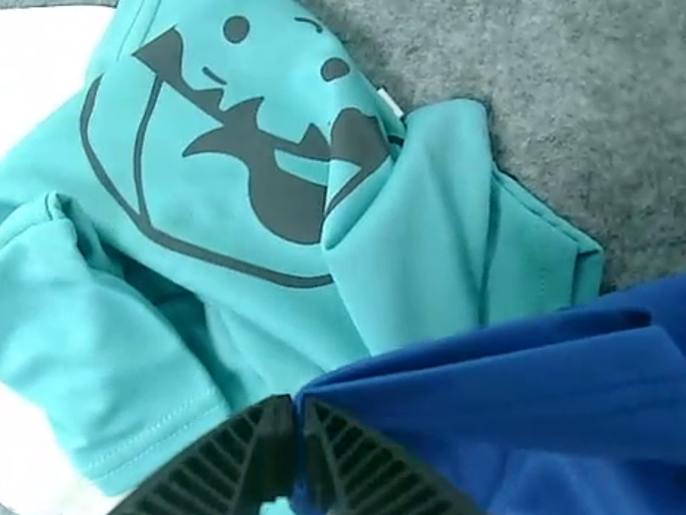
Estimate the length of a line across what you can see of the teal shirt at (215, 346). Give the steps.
Physical span ≈ 16.8 cm
Edge pixels: (120, 492), (379, 97)
Span in the image = √((379 − 120)² + (492 − 97)²) = 472 px
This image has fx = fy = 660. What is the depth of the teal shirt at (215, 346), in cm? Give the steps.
Depth = focal length × physical span / span in the image = 660 × 16.8 / 472 = 23.5 cm
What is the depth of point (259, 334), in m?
0.22
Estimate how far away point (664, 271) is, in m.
0.23
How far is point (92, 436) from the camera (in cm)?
22.9
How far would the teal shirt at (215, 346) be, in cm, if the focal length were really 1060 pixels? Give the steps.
Depth = focal length × physical span / span in the image = 1060 × 16.8 / 472 = 37.7 cm
